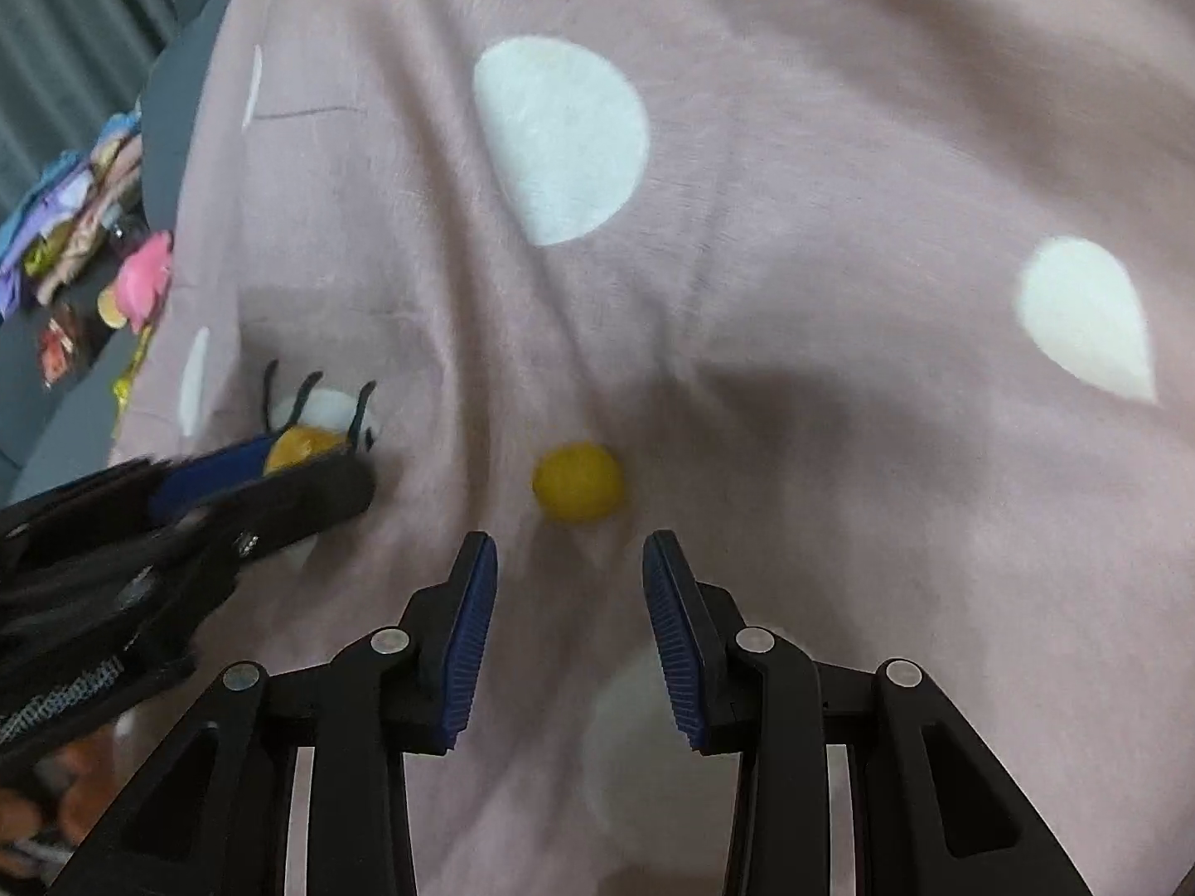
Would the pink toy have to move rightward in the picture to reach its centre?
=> yes
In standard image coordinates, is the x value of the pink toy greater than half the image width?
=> no
